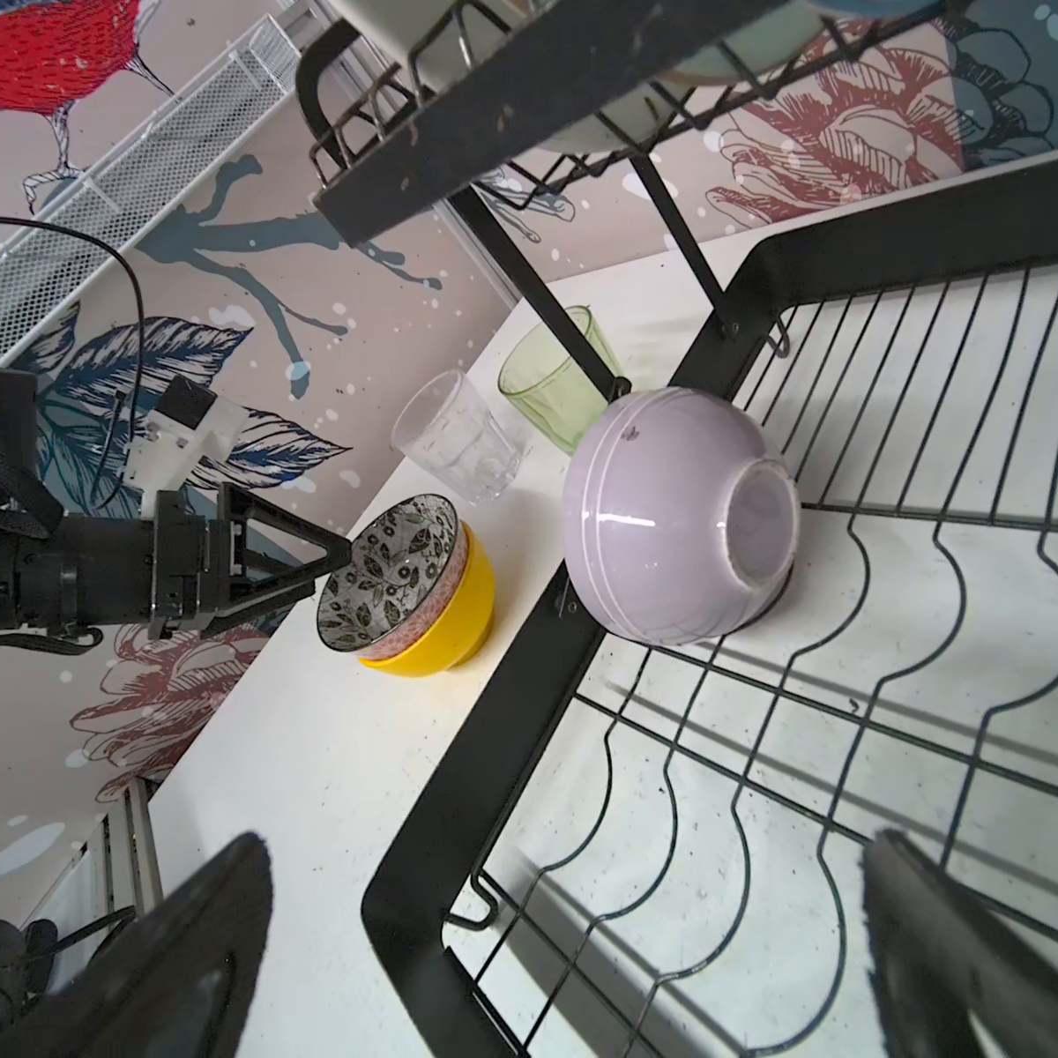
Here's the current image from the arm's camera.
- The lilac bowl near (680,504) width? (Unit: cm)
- 9.9 centimetres
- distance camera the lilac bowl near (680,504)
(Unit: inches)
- 9.0 inches
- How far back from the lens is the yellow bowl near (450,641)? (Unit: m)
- 0.385 metres
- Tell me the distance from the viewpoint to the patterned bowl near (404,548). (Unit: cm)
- 45.0 centimetres
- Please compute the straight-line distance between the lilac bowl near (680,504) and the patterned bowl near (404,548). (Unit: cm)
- 27.8 centimetres
